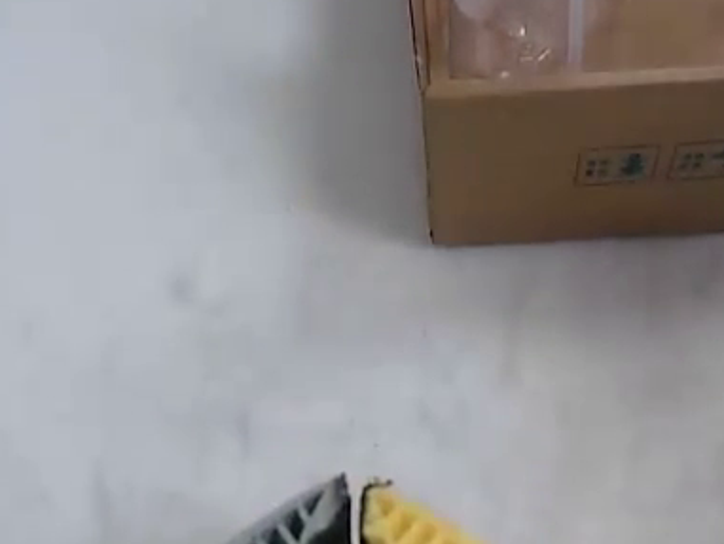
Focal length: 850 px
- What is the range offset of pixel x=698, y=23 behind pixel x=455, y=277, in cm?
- 4.8 centimetres
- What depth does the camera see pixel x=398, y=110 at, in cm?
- 25.9 centimetres
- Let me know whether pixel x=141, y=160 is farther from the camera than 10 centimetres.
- yes
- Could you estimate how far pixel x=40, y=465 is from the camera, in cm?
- 20.0 centimetres
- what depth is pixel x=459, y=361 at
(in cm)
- 20.7 centimetres
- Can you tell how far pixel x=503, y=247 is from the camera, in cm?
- 22.7 centimetres
